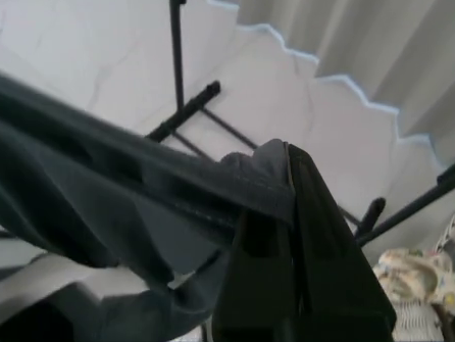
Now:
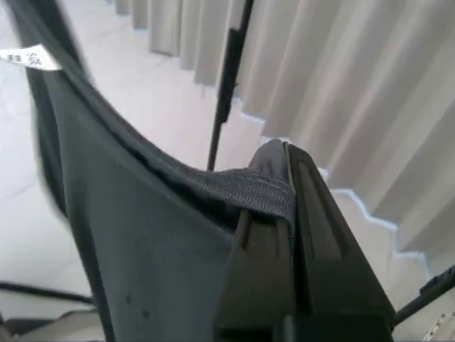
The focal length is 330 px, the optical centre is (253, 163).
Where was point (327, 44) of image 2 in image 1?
out of view
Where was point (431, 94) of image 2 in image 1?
out of view
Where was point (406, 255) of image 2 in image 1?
[410, 139]
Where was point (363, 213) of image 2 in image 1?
[362, 99]
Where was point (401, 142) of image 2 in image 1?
[405, 6]
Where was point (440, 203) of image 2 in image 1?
[451, 76]
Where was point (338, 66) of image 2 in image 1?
out of view
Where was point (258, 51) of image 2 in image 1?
out of view
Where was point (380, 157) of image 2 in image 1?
[379, 30]
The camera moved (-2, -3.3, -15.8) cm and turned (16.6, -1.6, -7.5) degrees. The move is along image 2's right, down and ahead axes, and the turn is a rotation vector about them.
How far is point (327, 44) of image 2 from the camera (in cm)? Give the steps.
Same point in image 1: out of view, so can't triangulate
Depth by eye ≈ 130.4 cm
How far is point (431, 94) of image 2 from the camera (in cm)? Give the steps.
Same point in image 1: out of view, so can't triangulate
Depth by eye ≈ 111.0 cm
